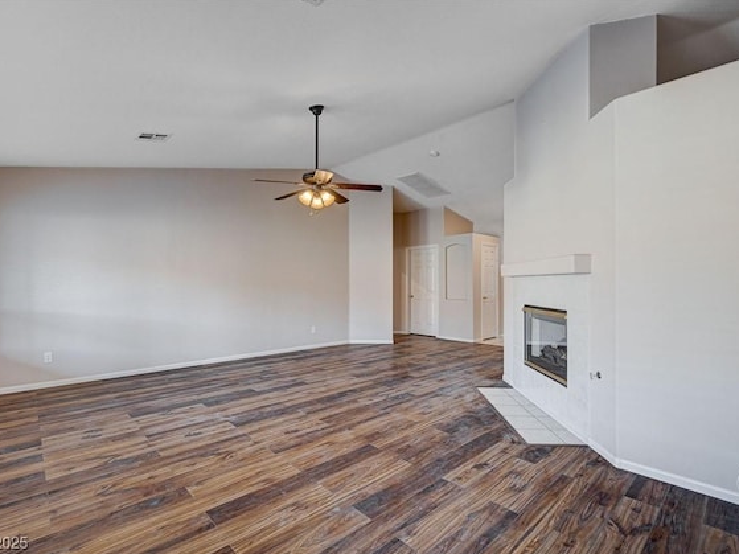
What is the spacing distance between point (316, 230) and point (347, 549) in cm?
586

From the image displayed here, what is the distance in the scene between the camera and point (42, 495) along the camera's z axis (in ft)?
8.10

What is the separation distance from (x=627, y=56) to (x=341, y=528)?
3823 mm

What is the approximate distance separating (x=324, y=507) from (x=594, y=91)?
139 inches

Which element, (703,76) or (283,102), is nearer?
(703,76)

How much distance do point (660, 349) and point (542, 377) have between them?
4.96 ft

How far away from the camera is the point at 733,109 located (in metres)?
2.21

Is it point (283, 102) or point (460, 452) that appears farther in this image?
point (283, 102)

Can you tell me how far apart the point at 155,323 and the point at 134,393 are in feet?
4.22

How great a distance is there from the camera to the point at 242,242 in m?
6.38

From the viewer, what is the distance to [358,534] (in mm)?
2016

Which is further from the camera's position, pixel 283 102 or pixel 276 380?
pixel 276 380

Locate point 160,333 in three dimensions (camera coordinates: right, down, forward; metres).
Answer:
(-3.06, 0.83, 5.67)

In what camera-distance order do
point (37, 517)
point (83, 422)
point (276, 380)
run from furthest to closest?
point (276, 380)
point (83, 422)
point (37, 517)

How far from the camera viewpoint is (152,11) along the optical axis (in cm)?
232

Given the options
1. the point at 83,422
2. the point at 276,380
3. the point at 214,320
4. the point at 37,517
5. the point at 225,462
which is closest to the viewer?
the point at 37,517

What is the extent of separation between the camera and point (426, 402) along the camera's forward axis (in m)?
4.08

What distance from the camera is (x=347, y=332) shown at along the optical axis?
7.70m

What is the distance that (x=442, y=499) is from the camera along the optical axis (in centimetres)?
232

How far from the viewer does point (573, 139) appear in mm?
3202

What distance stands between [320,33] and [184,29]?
35.0 inches

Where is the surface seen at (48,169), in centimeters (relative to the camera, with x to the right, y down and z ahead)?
(-405, -135, 492)

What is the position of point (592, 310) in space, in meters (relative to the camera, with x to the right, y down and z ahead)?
(1.73, 0.26, 2.94)
